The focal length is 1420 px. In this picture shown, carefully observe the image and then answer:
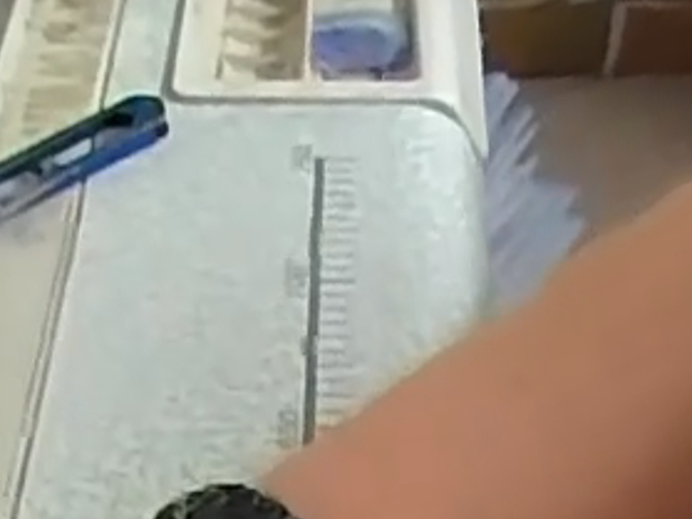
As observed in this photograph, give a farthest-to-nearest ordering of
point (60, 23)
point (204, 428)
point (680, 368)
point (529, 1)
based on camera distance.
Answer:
point (529, 1) → point (60, 23) → point (204, 428) → point (680, 368)

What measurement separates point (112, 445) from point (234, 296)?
56mm

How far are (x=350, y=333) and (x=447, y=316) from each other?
2.8cm

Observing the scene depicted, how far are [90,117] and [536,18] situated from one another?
122.2 cm

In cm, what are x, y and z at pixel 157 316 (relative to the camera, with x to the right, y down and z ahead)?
(-5.0, 1.5, 37.9)

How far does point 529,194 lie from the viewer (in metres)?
1.276

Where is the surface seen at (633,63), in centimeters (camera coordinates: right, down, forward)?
(34.9, -23.8, 172.1)

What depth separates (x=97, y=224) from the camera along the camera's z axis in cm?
40.1

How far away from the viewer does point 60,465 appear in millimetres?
345

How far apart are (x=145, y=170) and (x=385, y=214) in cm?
7.3

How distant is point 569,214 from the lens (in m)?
1.307

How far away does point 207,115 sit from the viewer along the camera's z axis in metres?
0.436

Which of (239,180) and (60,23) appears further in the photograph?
(60,23)

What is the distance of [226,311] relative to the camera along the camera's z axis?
1.250ft

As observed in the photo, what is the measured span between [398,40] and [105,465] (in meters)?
0.195

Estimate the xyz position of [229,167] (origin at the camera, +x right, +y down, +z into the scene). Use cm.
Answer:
(-3.5, -2.7, 42.3)

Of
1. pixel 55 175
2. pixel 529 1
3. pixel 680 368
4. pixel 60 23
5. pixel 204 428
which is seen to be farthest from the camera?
pixel 529 1

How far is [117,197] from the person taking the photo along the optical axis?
413 millimetres

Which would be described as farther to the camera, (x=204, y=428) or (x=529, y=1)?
(x=529, y=1)

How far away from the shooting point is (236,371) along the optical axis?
1.201 ft

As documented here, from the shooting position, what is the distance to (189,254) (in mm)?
398

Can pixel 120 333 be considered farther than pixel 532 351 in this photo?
Yes

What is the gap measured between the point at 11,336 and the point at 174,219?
0.185ft
